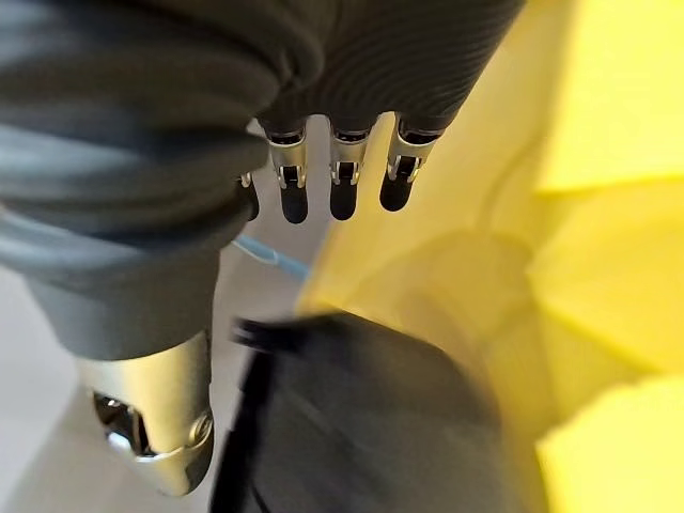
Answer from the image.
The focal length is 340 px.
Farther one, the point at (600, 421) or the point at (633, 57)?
point at (633, 57)
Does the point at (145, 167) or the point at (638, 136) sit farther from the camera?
point at (638, 136)
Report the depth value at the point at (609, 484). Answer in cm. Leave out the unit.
12.5
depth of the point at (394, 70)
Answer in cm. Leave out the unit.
7.2
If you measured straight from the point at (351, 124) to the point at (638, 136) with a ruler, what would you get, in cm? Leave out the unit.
15.7
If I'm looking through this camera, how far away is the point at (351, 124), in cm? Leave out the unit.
10.8
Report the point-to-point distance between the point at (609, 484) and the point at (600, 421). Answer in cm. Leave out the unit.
2.2
